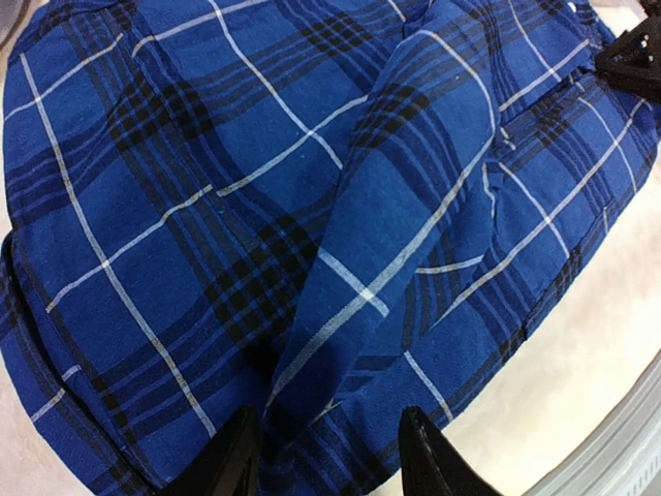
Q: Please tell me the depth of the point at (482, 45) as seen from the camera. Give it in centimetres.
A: It's roughly 16.8 centimetres from the lens.
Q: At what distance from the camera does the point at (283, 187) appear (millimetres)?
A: It's 176 millimetres away.
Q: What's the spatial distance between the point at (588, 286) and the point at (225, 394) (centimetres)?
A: Roughly 24.9 centimetres.
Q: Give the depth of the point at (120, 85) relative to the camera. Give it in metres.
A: Looks like 0.165 metres.
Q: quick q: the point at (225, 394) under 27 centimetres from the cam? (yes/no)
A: yes
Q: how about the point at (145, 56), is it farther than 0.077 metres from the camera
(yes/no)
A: yes
